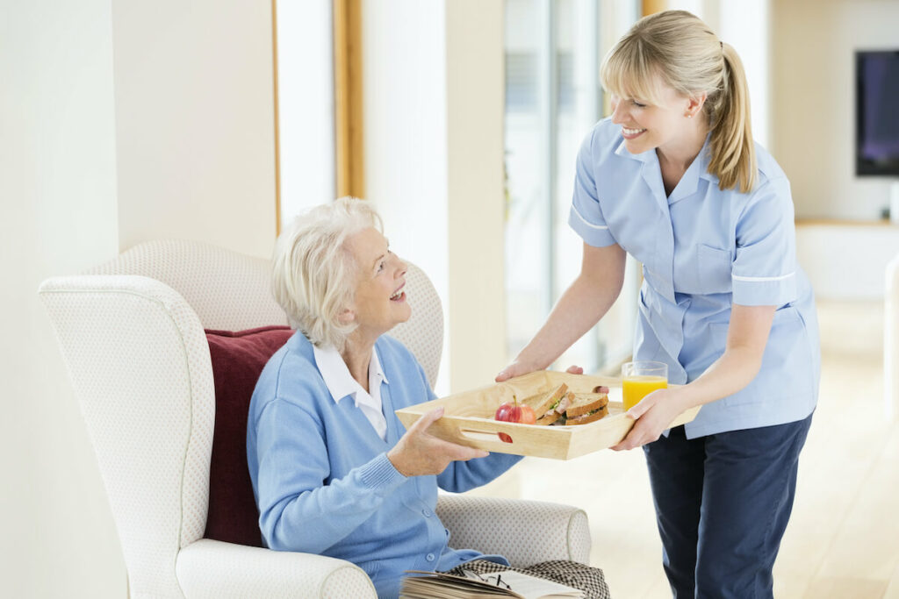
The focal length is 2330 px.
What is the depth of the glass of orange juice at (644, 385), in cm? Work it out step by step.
Endpoints: (627, 362), (627, 410)
True span: about 8.7 cm
Span in the image = 410 - 362 = 48 px
Distance = focal length * true span / span in the image = 2330 * 8.7 / 48 = 422.3 cm
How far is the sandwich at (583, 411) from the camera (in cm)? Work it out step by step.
Endpoints: (564, 412), (607, 412)
True span: about 7.7 cm
Span in the image = 607 - 564 = 43 px
Distance = focal length * true span / span in the image = 2330 * 7.7 / 43 = 417.2 cm
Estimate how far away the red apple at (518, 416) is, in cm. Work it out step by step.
Endpoints: (498, 437), (532, 408)
True span: about 7.8 cm
Span in the image = sqrt((532 - 498)^2 + (437 - 408)^2) = 45 px
Distance = focal length * true span / span in the image = 2330 * 7.8 / 45 = 403.9 cm
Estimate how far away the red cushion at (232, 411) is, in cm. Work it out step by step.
Endpoints: (254, 328), (251, 546)
True span: about 38.8 cm
Span in the image = sqrt((254 - 251)^2 + (546 - 328)^2) = 218 px
Distance = focal length * true span / span in the image = 2330 * 38.8 / 218 = 414.7 cm
